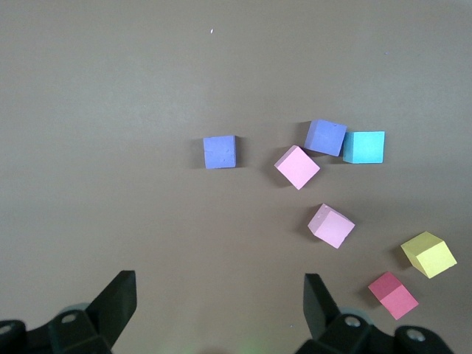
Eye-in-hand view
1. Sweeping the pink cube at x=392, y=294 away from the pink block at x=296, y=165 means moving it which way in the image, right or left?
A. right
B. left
A
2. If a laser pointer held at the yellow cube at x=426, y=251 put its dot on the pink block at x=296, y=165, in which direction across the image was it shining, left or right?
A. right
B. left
B
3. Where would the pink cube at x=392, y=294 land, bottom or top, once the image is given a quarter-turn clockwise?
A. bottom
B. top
A
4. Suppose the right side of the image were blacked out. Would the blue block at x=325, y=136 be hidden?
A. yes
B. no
A
